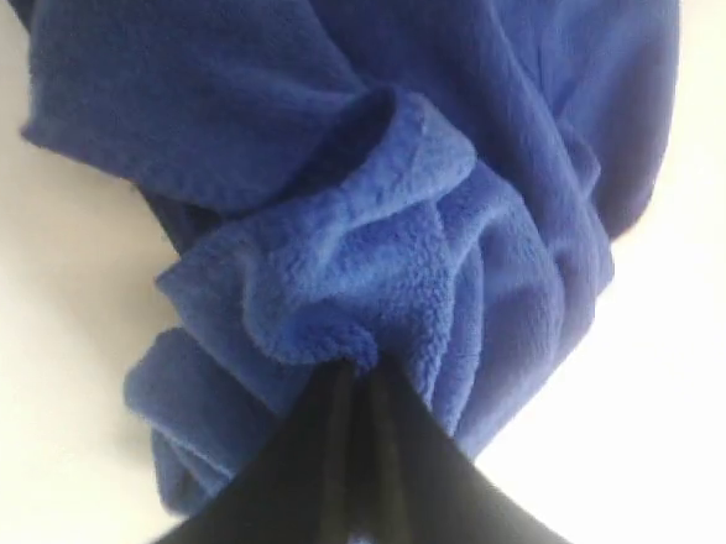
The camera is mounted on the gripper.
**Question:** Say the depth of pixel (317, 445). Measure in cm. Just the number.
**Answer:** 8

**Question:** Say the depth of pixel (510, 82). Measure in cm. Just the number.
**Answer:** 17

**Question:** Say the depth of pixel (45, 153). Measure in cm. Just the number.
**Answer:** 16

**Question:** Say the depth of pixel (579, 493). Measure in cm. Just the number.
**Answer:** 33

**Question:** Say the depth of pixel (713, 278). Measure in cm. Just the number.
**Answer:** 31

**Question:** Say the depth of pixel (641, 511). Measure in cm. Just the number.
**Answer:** 36

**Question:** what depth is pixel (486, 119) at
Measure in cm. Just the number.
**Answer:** 18

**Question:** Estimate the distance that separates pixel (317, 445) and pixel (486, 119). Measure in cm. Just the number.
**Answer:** 12

